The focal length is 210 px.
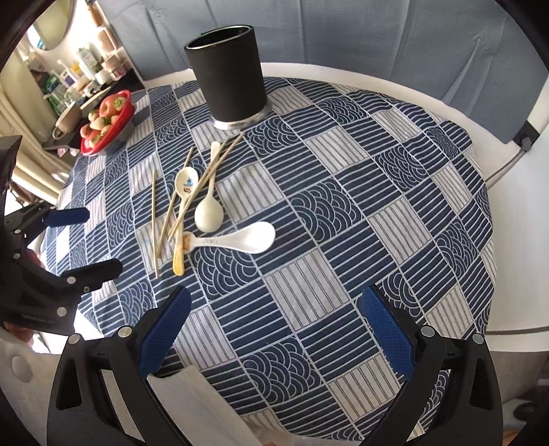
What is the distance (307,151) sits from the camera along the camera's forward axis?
0.975ft

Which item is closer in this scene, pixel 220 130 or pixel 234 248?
pixel 234 248

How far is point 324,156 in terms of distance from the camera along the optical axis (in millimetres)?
290

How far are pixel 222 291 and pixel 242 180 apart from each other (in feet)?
0.496

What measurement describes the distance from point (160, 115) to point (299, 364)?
0.541m

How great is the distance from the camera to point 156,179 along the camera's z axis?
31.5 cm

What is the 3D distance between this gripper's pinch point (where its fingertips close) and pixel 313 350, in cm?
13.2

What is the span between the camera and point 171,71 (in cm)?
47.0

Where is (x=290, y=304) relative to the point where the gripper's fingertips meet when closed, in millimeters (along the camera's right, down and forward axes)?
(17, 50, 98)

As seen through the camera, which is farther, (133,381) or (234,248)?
(234,248)

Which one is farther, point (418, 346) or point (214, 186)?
point (214, 186)

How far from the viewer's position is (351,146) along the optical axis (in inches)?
11.49

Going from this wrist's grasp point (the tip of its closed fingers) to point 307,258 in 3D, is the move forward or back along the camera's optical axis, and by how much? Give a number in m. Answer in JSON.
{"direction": "forward", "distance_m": 0.114}

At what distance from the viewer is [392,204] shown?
253 mm

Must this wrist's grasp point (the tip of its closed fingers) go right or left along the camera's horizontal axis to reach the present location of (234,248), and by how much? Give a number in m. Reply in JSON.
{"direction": "left", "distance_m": 0.048}

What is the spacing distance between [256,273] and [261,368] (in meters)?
0.116

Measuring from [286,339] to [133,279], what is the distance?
9.16 inches

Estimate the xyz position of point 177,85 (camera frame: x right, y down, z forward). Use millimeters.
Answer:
(-262, -387, 431)

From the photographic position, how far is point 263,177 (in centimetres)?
28.8

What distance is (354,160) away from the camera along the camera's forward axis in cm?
28.2

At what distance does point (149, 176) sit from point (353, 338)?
0.398 meters

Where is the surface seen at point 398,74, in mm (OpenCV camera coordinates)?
(275, -338, 311)

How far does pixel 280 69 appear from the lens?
15.65 inches

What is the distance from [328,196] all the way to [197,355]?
264mm

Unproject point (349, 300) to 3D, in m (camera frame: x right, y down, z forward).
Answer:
(0.086, 0.083, 0.221)

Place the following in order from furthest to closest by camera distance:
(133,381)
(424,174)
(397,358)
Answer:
(424,174) > (397,358) > (133,381)

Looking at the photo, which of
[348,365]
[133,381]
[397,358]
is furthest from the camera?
[348,365]
